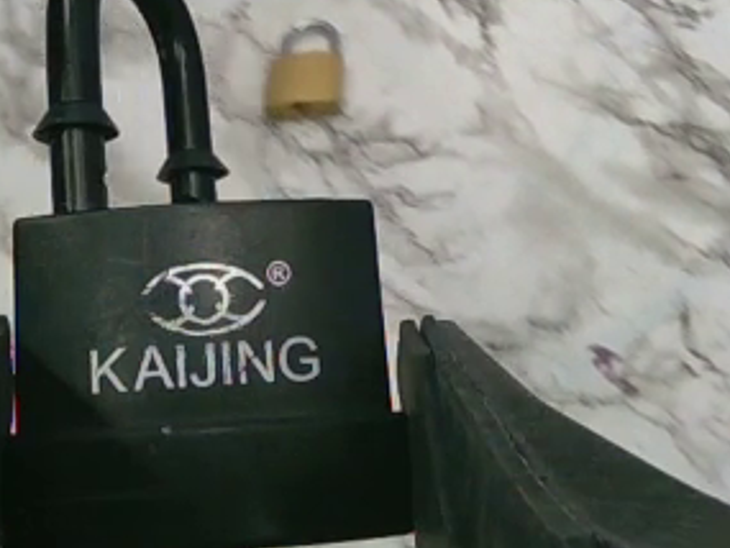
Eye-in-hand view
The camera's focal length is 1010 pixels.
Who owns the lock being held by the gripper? I can't tell from the photo who owns it.
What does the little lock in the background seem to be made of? It seems to have a brass-coloured metal body with a grey metal shackle.
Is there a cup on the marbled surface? No, none is visible.
Distance from the black padlock @ 203,359 to point 726,144, in meters? Just the number. 0.347
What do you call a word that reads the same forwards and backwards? A palindrome
Is point 416,67 set back farther from the camera than point 490,339? yes
Tell me how far into the scene the black padlock @ 203,359 sits, measured from the camera. (Unit: meters) Just the number. 0.133
